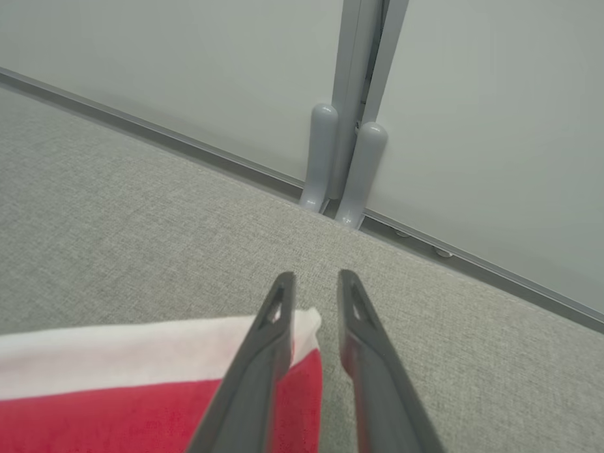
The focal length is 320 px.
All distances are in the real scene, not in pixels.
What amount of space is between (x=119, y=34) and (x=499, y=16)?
53.0 cm

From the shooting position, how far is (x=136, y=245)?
0.511 ft

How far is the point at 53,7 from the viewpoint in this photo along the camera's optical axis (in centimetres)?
50.5

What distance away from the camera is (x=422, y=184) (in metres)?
0.455

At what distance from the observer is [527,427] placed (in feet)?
0.385

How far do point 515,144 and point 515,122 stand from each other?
27 mm

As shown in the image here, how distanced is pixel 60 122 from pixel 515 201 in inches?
18.43

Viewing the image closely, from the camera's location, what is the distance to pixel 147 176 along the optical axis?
0.639 feet

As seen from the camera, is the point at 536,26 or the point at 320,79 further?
the point at 320,79

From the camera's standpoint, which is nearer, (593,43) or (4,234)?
(4,234)

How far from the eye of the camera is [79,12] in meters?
0.500

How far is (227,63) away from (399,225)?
0.351 m

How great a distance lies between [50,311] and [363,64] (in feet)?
1.253

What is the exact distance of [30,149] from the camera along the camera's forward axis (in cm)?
19.8

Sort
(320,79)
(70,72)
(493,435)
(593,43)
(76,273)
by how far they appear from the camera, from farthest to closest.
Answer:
1. (70,72)
2. (320,79)
3. (593,43)
4. (76,273)
5. (493,435)

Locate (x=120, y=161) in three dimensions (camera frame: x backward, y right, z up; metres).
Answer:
(-0.201, -0.111, 0.039)

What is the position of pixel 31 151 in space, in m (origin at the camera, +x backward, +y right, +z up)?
(-0.198, -0.164, 0.045)

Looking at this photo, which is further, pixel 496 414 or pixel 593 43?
pixel 593 43

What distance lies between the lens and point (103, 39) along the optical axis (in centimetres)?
53.3

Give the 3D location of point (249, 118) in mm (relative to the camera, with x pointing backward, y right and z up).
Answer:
(-532, -85, 171)

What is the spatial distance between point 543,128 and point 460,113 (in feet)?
0.275

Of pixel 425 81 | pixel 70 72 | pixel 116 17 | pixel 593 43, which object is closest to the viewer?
pixel 593 43

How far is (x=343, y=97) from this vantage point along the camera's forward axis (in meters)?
0.425
